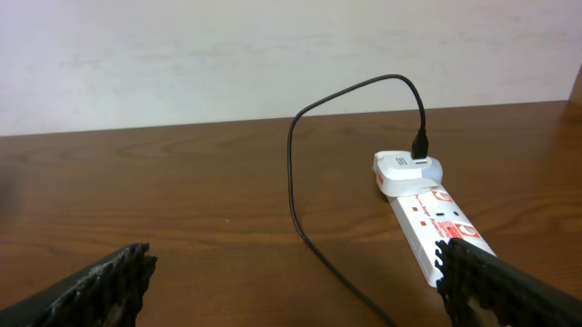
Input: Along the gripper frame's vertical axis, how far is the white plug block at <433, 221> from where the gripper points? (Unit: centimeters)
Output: 10.4 centimeters down
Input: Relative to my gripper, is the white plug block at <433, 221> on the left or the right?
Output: right
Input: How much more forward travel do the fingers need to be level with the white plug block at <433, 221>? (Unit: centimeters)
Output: 17.1 centimeters
